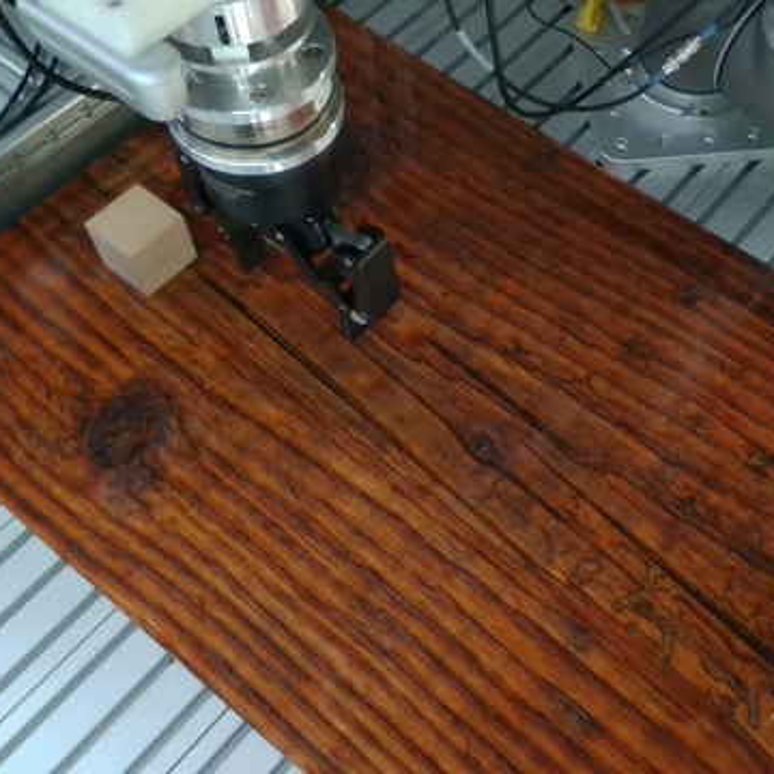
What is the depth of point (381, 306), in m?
0.579
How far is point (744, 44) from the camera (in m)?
0.890
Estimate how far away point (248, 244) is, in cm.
64.0
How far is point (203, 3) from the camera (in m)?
0.417
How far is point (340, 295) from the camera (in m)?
0.581
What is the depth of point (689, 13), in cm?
91.4
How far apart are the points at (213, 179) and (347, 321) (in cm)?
12.7
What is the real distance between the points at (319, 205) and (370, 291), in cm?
5.7
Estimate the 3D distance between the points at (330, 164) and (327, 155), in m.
0.006
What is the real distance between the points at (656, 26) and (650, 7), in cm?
2.1
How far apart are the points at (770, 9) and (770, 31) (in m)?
0.023
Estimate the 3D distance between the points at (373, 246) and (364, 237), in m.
0.007
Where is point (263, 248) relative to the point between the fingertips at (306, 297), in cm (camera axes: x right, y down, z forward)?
-3.0, -3.3, 0.9
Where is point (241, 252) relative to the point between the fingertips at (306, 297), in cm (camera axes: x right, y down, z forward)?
-4.0, -2.8, -0.8
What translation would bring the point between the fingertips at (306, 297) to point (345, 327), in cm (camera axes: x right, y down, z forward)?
3.0, 2.2, -3.4
